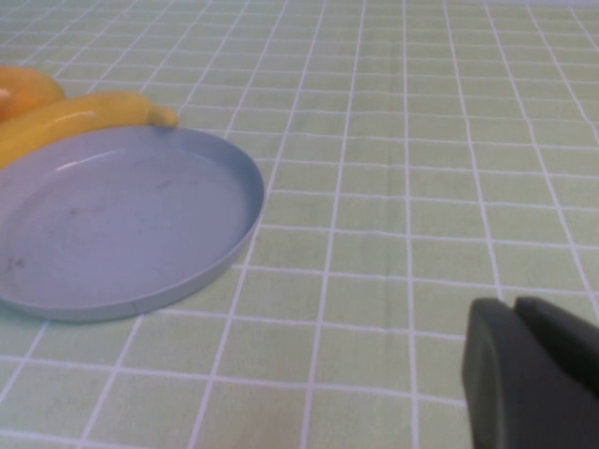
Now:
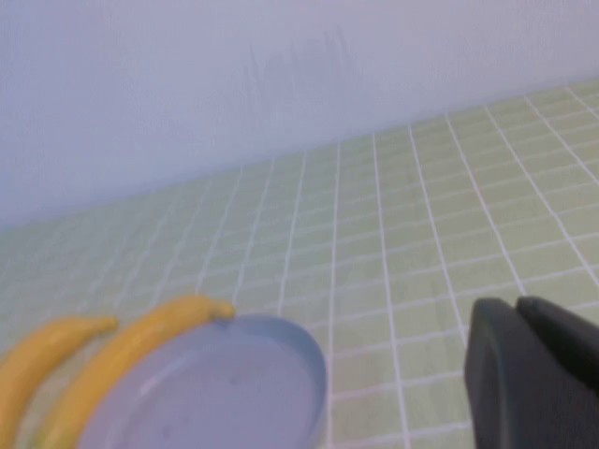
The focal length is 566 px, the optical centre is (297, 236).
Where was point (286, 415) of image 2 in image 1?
[210, 232]
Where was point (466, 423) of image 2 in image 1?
[390, 277]
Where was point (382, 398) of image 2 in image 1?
[312, 239]
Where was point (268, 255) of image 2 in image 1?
[224, 84]
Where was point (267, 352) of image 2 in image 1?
[203, 170]
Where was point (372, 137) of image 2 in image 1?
[364, 3]
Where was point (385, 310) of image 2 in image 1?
[335, 163]
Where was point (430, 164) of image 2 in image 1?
[417, 43]
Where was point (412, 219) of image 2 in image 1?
[385, 89]
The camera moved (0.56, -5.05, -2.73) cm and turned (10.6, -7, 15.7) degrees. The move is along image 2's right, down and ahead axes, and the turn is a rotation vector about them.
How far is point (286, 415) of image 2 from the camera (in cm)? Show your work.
Same point in image 1: (210, 232)
Lens distortion: small
With the camera's turn undone = (210, 232) rotated by (-10.6, 7, -15.7) degrees = (295, 351)
Parallax in y = 351 - 415 = -64 px
Pixels from centre = 351 - 236 = 115 px
Depth = (focal length * move down - pixels from centre * move ahead) / parallax = (566 * (-5.05) - 115 * (-2.73)) / (-64) = (-2858.3 - (-313.95)) / (-64) = -2544.35 / (-64) = 39.8 cm
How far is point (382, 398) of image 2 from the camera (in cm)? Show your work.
Same point in image 1: (312, 239)
Lens distortion: small
With the camera's turn undone = (312, 239) rotated by (-10.6, 7, -15.7) degrees = (397, 330)
Parallax in y = 330 - 398 = -68 px
Pixels from centre = 330 - 236 = 94 px
Depth = (focal length * move down - pixels from centre * move ahead) / parallax = (566 * (-5.05) - 94 * (-2.73)) / (-68) = (-2858.3 - (-256.62)) / (-68) = -2601.68 / (-68) = 38.3 cm
